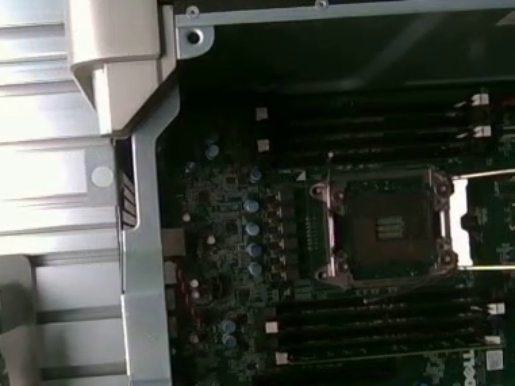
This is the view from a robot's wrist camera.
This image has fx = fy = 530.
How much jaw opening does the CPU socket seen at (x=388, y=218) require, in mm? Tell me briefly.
The estimated width of the CPU socket seen at (x=388, y=218) is 81 millimeters.
